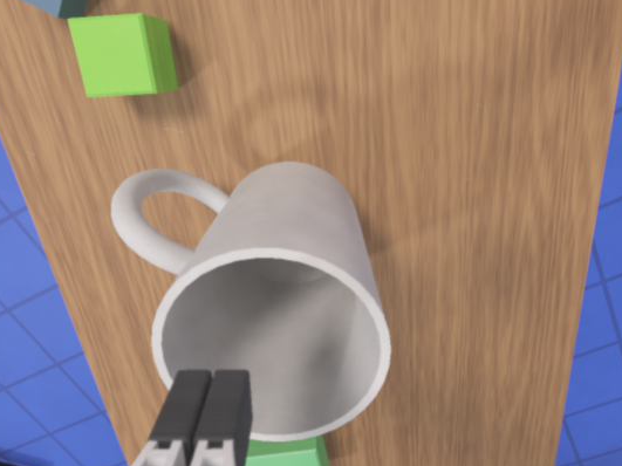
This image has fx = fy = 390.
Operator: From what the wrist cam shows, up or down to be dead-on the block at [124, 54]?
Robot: Up
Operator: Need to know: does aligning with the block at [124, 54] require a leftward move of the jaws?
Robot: Yes
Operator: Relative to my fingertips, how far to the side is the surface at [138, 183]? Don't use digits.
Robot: Left by four centimetres
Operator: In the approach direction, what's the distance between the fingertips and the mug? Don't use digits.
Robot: Eleven centimetres
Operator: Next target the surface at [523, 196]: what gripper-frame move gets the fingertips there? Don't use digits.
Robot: Right by fourteen centimetres, up by one centimetre and forward by thirteen centimetres
